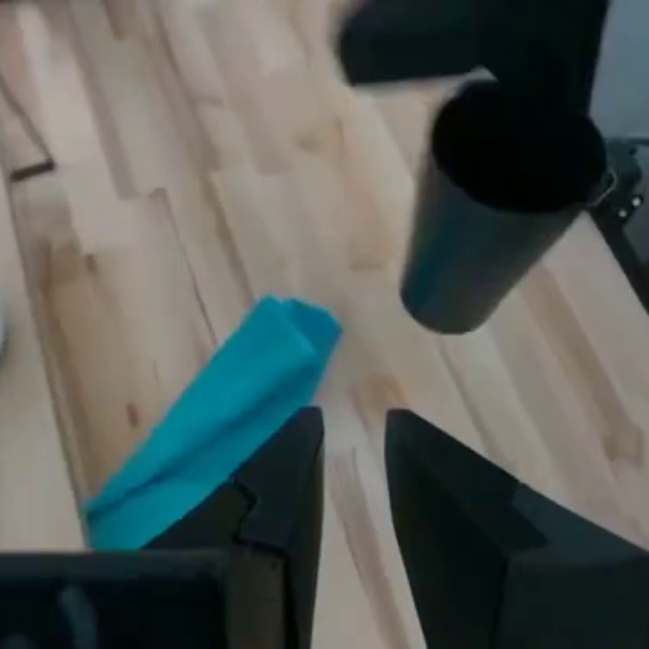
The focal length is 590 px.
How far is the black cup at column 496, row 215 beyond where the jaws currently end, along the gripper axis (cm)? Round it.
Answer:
~14 centimeters
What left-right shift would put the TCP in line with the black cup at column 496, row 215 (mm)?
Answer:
68 millimeters to the right
